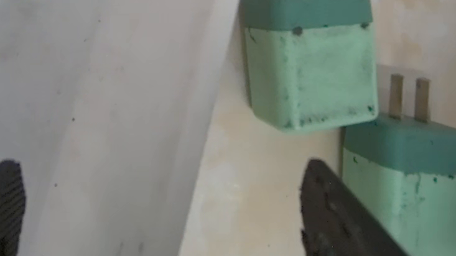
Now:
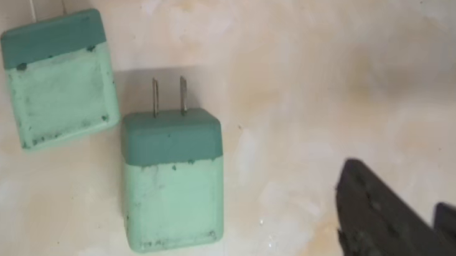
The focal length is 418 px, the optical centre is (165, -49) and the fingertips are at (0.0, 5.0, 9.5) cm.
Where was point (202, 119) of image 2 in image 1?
[452, 130]
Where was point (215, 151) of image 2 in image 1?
out of view
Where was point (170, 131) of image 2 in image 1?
[433, 138]
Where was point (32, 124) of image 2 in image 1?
[301, 101]
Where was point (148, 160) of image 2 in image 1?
[412, 166]
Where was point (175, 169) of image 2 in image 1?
[435, 182]
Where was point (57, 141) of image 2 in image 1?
[320, 126]
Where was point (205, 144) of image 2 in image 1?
out of view
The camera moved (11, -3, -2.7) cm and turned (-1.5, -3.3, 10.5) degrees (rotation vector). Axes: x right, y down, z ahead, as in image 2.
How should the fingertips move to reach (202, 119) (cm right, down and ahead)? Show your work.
In image 1: (452, 130)
Lens distortion: small
Without the rotation = (452, 130) rotated by (1.5, 3.3, -10.5) degrees = (514, 66)
Parallax in x = 514 - 202 = 312 px
Pixels from centre = 514 - 165 = 349 px
Depth = (focal length · move right - pixels from centre · move ahead) / parallax = (418 · 11 - 349 · (-2.7)) / 312 = (4598 - (-942.3)) / 312 = 5540.3 / 312 = 17.8 cm
Right of the camera ≈ 1.6 cm
Down from the camera ≈ 6.7 cm
From the fingertips = (right, down, depth) - fingertips = (1.6, 6.7, 17.8) - (0.0, 5.0, 9.5) = (1.6, 1.7, 8.3) cm
Would closing now pinch that exact spot? no
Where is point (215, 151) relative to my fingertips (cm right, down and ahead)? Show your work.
In image 1: out of view, so can't triangulate
Estimated depth ≈ 17.3 cm
Right of the camera ≈ 2.1 cm
Down from the camera ≈ 7.8 cm
From the fingertips = (right, down, depth) - fingertips = (2.1, 7.8, 17.3) - (0.0, 5.0, 9.5) = (2.1, 2.8, 7.8) cm
Would closing now pinch that exact spot? no
